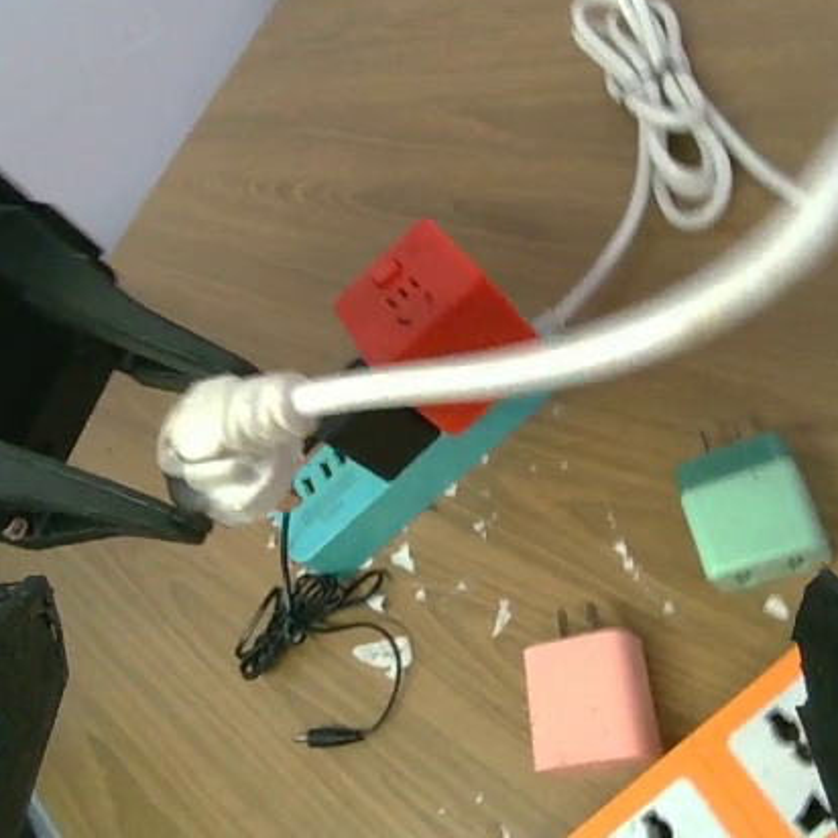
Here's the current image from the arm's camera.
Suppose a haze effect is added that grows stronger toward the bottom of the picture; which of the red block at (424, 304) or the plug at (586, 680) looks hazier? the plug
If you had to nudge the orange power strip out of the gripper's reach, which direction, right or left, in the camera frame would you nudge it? right
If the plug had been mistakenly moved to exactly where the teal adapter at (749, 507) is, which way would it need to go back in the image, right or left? left
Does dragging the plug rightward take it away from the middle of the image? yes
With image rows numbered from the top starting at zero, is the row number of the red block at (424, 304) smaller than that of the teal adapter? yes
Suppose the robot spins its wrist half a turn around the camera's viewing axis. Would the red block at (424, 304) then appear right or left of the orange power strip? right
